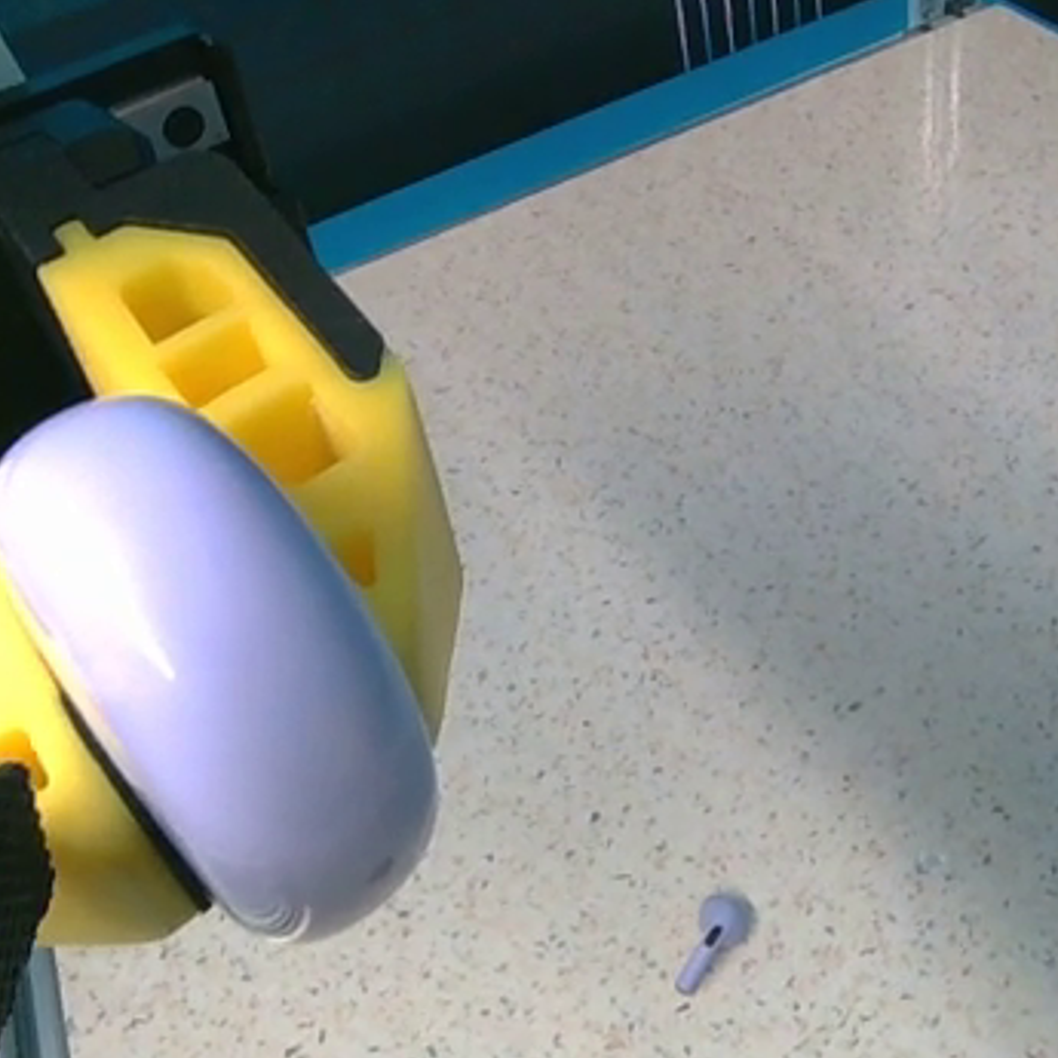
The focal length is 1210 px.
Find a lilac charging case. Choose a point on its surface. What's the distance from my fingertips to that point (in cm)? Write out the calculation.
Where the fingertips would meet: pixel (623, 817), depth: about 9.3 cm
Lilac charging case: pixel (216, 651), depth: about 8.6 cm
Forward = object depth - fingertip depth = 8.6 - 9.3 = -0.7 cm
Right of the fingertips: about -2.9 cm
Down from the fingertips: about -1.5 cm
Total distance = sqrt(forward^2 + right^2 + down^2) = sqrt((-0.7)^2 + (-2.9)^2 + (-1.5)^2) = 3.3 cm
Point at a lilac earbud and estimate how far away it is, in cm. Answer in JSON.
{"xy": [728, 912], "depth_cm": 39.7}
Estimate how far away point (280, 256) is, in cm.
13.4
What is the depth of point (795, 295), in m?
0.635
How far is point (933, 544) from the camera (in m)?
0.503
